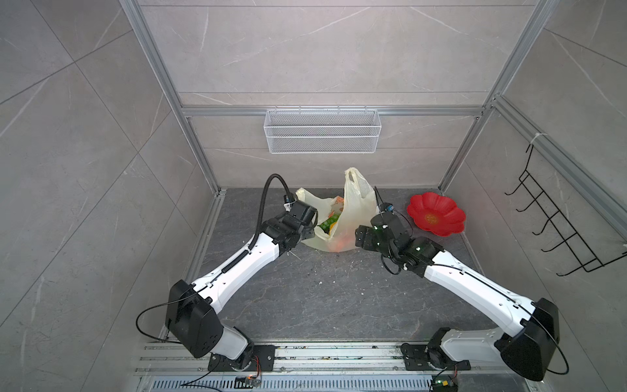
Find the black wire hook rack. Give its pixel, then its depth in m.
(589, 261), 0.592 m
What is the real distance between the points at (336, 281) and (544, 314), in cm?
60.4
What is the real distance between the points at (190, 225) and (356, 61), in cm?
93.0
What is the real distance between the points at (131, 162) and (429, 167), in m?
1.200
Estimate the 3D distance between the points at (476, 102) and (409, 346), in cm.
93.0
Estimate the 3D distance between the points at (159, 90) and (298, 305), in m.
0.909
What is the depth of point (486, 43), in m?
0.779
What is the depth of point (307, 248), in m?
0.996
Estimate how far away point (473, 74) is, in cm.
84.9
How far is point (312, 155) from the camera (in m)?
1.125
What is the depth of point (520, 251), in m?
0.813
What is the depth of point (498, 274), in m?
0.908
